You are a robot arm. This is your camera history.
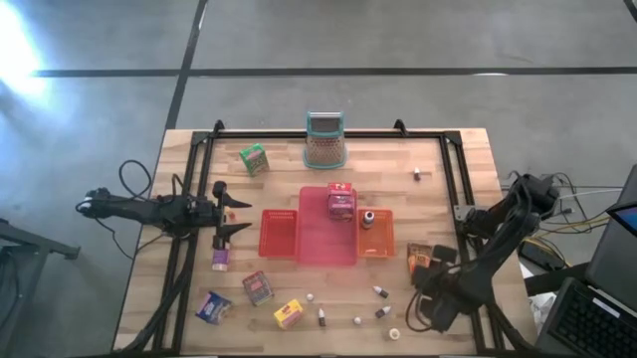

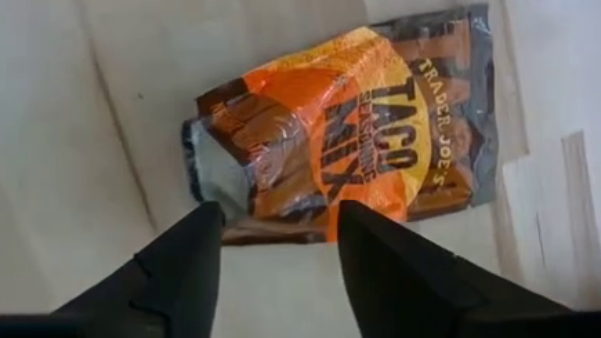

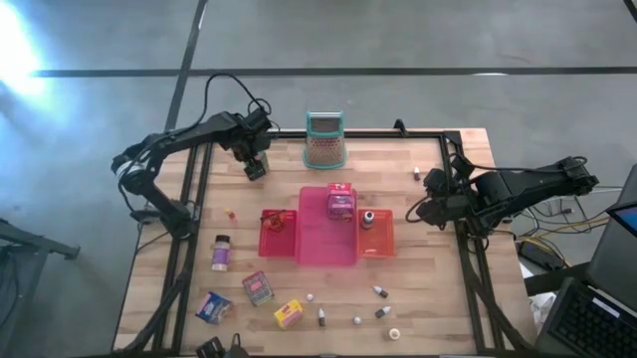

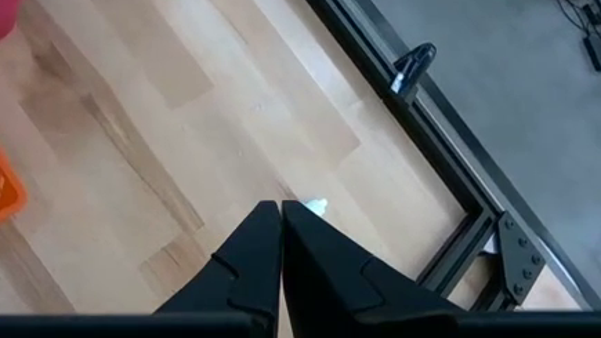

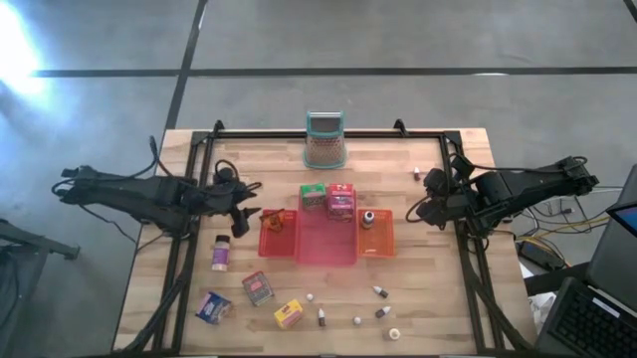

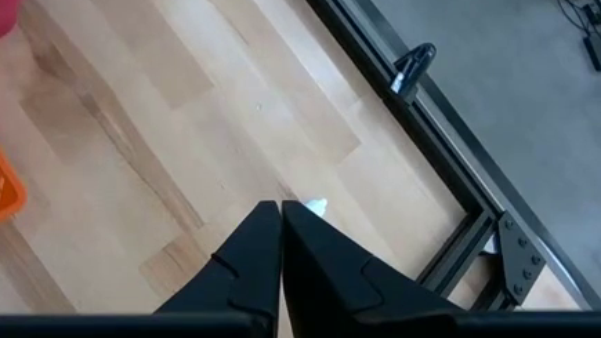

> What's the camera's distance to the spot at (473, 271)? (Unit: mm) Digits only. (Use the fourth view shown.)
419
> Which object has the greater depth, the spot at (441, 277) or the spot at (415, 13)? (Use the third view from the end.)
spot at (415, 13)
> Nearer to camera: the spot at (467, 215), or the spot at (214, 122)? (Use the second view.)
spot at (214, 122)
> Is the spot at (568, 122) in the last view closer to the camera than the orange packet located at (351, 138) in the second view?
no
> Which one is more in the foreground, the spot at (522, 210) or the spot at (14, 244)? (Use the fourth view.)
spot at (14, 244)
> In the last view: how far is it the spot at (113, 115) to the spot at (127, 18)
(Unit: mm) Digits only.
84
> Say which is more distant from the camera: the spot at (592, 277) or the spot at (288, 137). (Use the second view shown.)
spot at (592, 277)
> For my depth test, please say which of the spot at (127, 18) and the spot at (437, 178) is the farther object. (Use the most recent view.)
spot at (437, 178)
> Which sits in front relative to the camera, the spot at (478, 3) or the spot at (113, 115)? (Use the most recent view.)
spot at (113, 115)
